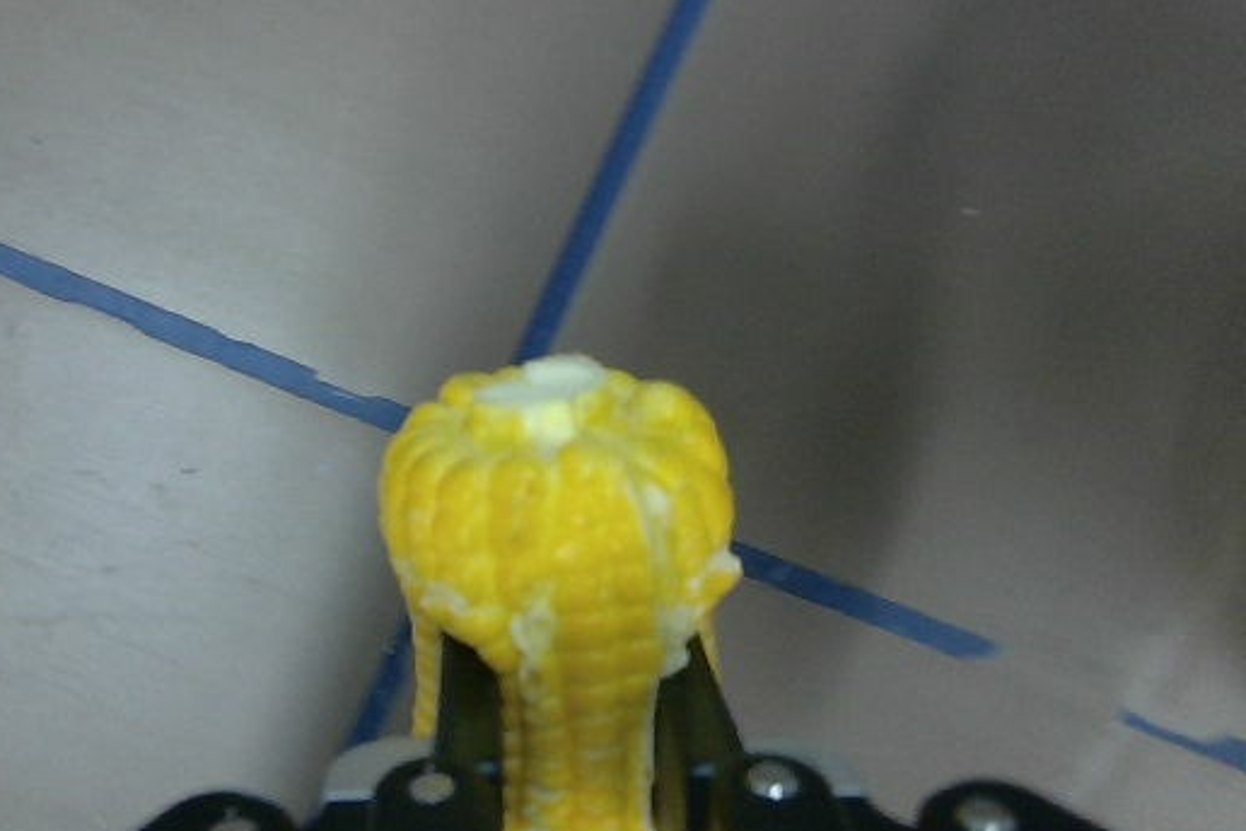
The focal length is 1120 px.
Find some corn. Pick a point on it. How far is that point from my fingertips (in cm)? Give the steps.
Where the fingertips would meet: pixel (566, 693), depth: about 16.0 cm
Corn: pixel (556, 494), depth: about 13.8 cm
Ahead = object depth - fingertip depth = 13.8 - 16.0 = -2.2 cm
Right of the fingertips: about -0.3 cm
Down from the fingertips: about -3.3 cm
Total distance = sqrt(ahead^2 + right^2 + down^2) = sqrt((-2.2)^2 + (-0.3)^2 + (-3.3)^2) = 4.0 cm
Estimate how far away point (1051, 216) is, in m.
0.351
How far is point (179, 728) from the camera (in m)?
0.370
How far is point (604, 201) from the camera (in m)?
0.350
